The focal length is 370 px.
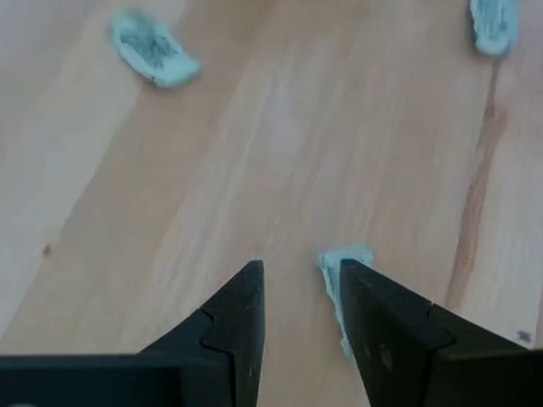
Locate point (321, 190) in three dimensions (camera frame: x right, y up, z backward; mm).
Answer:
(26, 7, -190)

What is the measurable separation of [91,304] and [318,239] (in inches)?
4.34

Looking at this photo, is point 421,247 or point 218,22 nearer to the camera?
point 421,247

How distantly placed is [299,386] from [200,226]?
3.38 inches

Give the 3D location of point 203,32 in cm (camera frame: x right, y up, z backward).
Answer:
(-4.0, 10.0, -21.3)

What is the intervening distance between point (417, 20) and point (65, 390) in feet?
0.860

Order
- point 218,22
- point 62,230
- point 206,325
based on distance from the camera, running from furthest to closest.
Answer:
point 218,22
point 62,230
point 206,325

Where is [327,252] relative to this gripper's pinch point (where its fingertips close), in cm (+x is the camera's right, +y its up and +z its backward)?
(1.9, -0.4, -6.9)

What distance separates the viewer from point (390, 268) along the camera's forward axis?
7.14 inches

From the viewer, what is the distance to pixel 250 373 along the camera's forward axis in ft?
0.252

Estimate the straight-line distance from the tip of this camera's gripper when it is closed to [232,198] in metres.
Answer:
0.083

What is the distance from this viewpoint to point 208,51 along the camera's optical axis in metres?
0.209

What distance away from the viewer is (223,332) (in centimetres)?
6.4

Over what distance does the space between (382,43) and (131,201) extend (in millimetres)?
172

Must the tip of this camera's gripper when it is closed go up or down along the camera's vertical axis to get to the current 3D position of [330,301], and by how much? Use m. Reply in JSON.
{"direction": "down", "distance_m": 0.026}

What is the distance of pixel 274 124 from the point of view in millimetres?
199

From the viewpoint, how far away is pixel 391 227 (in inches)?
7.40

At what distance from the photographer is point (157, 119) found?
7.62 inches

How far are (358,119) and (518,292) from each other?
0.396 feet

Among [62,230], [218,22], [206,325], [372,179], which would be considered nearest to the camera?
[206,325]

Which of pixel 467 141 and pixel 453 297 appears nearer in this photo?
pixel 453 297

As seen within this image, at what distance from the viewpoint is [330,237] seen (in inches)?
7.21

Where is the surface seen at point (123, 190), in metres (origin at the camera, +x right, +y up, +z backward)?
(-0.073, 0.006, -0.180)

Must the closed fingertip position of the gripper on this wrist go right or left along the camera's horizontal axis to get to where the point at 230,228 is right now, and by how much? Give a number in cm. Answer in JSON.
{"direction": "left", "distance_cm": 2.9}

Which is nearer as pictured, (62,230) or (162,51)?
(62,230)

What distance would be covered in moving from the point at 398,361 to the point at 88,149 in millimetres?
174

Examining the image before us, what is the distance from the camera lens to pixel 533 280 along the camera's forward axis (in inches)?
7.34
